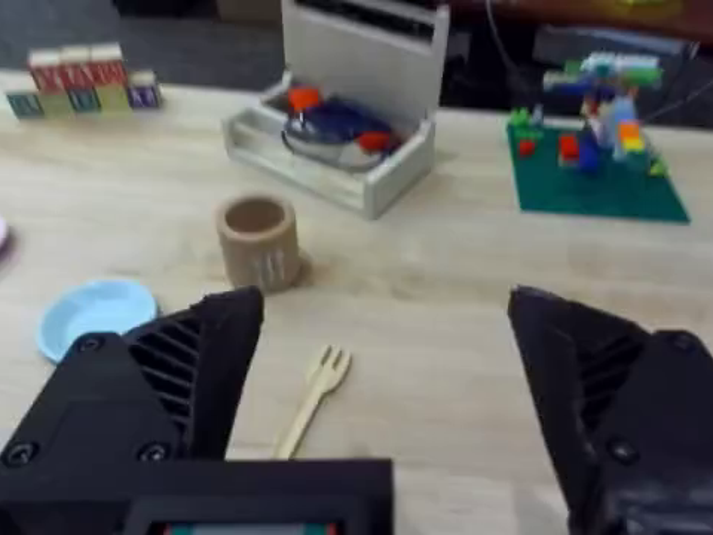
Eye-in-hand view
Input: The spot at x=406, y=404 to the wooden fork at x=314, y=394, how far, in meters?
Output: About 0.062 m.
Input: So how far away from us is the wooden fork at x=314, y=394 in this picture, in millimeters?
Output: About 366 mm.
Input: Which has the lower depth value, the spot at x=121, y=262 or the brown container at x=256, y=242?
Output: The brown container at x=256, y=242.
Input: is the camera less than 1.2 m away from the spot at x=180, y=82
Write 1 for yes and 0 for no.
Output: 0
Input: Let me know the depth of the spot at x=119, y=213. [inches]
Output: About 20.0 in.
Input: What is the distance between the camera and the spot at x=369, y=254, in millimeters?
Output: About 467 mm.
